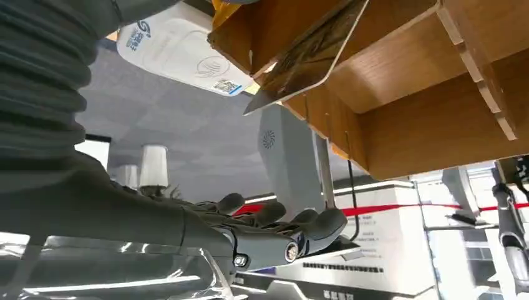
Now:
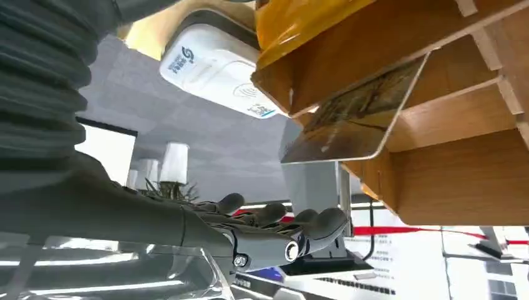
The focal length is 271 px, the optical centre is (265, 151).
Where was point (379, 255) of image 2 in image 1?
[365, 236]
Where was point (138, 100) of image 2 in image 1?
[108, 105]
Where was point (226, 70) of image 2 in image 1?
[186, 42]
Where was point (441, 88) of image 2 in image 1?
[388, 25]
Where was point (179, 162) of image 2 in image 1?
[158, 164]
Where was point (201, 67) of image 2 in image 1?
[160, 41]
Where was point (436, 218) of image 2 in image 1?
[403, 169]
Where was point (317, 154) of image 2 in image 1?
[275, 97]
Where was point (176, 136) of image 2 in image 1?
[152, 139]
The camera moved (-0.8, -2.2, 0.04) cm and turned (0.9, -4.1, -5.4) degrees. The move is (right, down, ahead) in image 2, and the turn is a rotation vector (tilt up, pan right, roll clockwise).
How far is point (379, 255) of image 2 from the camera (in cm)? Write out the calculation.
Same point in image 1: (365, 236)
Lens distortion: small
With the camera's turn undone = (365, 236) rotated by (-0.9, 4.1, 5.4) degrees = (379, 254)
Shift in y = 254 - 255 = -1 px, too small to triangulate
Depth by eye ~ 457.5 cm
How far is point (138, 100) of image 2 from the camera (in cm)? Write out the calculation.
Same point in image 1: (108, 105)
Lens distortion: small
With the camera's turn undone = (108, 105) rotated by (-0.9, 4.1, 5.4) degrees = (138, 98)
Shift in y = 98 - 100 = -2 px, too small to triangulate
Depth by eye ~ 204.8 cm
